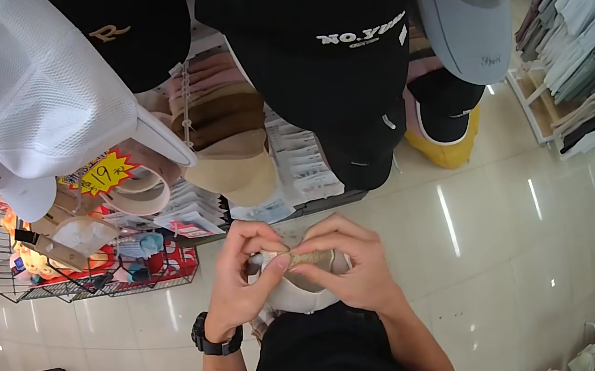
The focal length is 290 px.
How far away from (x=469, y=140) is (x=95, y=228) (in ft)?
5.267

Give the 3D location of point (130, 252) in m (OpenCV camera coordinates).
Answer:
(-0.539, 0.214, 0.806)

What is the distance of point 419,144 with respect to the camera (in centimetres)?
129.6

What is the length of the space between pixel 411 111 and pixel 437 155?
0.925 meters

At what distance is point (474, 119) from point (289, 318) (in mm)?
1220

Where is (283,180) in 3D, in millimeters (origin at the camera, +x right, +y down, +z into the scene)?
(-44, -16, 916)

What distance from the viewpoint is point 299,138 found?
2.629 feet

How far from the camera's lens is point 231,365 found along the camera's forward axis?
346 millimetres

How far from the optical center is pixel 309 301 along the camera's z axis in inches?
13.66

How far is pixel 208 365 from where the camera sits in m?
0.330

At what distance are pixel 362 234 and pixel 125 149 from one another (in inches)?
16.30

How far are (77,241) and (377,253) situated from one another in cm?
64.3

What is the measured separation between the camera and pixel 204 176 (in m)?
0.471

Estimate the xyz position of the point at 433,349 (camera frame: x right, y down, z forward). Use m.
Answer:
(0.209, 0.237, 0.344)

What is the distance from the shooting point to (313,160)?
0.787 m

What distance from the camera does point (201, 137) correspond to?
16.92 inches

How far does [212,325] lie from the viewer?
31.8 centimetres

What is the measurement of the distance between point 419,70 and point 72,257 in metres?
0.839
